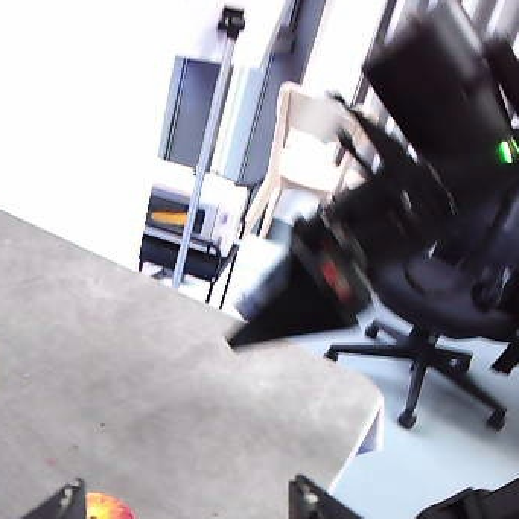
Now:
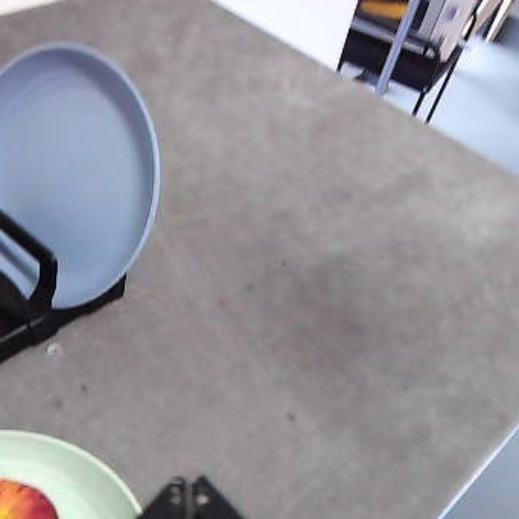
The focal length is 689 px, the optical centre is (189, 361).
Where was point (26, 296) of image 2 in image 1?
out of view
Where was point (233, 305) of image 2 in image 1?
[61, 463]
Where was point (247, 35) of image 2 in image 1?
[53, 245]
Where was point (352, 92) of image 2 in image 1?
[146, 284]
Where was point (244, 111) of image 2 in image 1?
[56, 305]
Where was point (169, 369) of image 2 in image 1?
out of view
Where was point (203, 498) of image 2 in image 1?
on the gripper
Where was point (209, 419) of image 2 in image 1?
out of view
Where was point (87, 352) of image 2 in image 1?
out of view
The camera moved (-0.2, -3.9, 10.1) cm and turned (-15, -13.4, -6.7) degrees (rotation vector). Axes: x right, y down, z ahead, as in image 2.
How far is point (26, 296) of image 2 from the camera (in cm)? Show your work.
Match in image 1: out of view, so can't triangulate
Estimated depth: about 55.8 cm
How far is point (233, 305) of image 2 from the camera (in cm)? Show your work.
Match in image 1: (61, 463)
Lens distortion: small
Corrected for the turn = (61, 463) rotated by (15, 13.4, 6.7) degrees = (224, 275)
Disparity in y = 275 - 305 = -30 px
Pixels from centre = 275 - 361 = -86 px
Depth = (focal length * move down - pixels from centre * move ahead) / disparity = (689 * (-3.9) - (-86) * 10.1) / (-30) = (-2687.1 - (-868.6)) / (-30) = -1818.5 / (-30) = 60.6 cm
